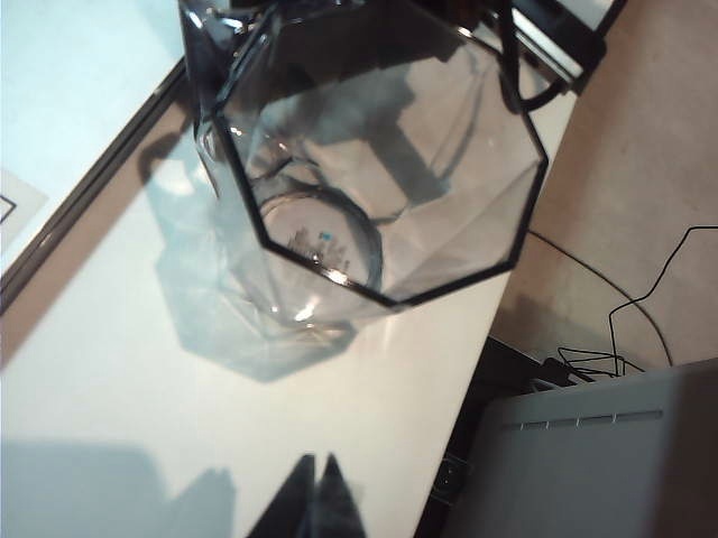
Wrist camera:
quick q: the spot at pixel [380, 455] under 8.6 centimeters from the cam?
No
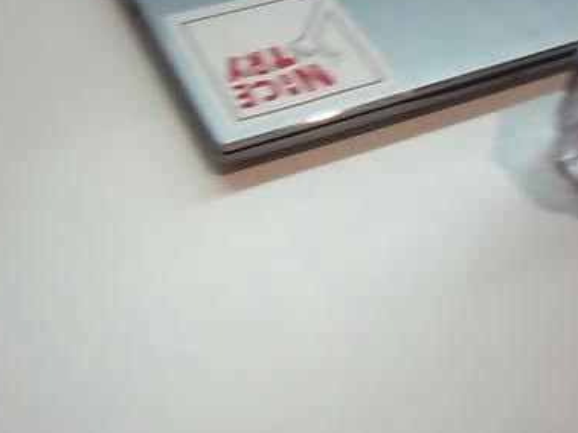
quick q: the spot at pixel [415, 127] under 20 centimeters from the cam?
No
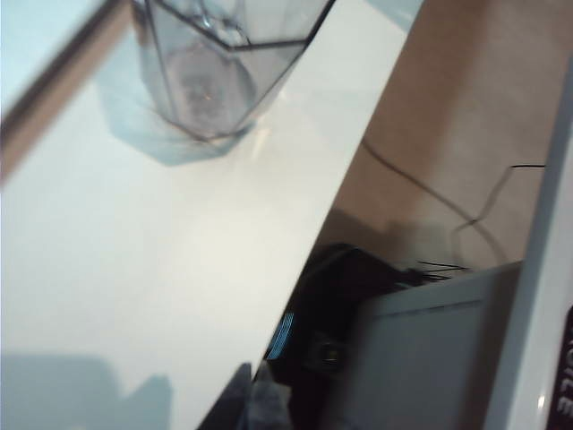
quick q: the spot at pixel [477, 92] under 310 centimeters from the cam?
Yes
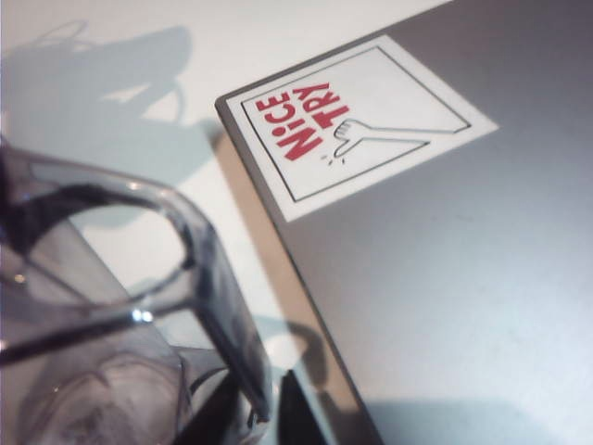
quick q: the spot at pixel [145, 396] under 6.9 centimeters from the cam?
No
